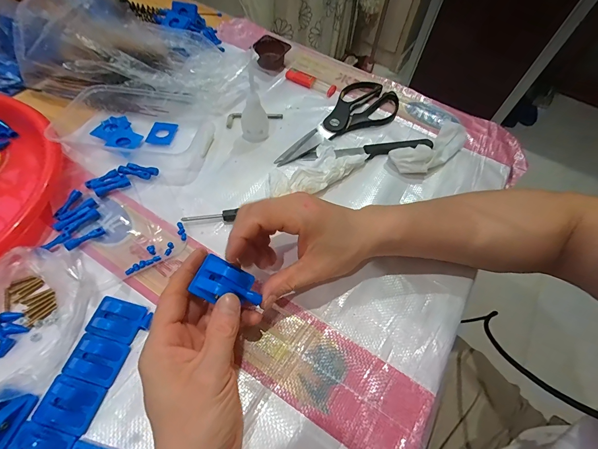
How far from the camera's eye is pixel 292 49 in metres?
0.520

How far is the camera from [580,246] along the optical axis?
28.6 cm

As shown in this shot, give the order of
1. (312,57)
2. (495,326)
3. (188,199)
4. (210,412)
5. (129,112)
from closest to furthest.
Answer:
(210,412) → (188,199) → (129,112) → (312,57) → (495,326)

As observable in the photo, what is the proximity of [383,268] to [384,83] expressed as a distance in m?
0.335

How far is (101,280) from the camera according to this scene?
299 millimetres

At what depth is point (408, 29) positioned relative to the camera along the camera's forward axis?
1624 mm

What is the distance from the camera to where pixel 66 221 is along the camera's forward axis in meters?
0.319

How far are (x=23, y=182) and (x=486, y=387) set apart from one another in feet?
2.239

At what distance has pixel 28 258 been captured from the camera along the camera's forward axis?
287 millimetres

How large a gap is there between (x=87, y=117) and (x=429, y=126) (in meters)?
0.495

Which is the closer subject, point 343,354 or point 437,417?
point 343,354

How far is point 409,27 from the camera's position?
160.7cm

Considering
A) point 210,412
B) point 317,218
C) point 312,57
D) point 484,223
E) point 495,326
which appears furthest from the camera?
point 495,326

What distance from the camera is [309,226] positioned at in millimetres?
238

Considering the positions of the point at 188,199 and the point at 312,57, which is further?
the point at 312,57

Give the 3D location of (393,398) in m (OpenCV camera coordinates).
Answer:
(0.082, 0.150, 0.260)

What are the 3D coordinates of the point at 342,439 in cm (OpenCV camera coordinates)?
(3.5, 17.4, 24.2)

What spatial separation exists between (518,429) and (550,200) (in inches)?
12.89

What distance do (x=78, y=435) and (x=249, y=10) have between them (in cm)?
119.5

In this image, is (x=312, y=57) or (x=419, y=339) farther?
(x=312, y=57)

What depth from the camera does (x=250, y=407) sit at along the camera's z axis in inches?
9.80

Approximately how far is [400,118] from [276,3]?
931mm

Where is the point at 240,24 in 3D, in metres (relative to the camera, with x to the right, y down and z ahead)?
(-0.110, -0.374, 0.562)
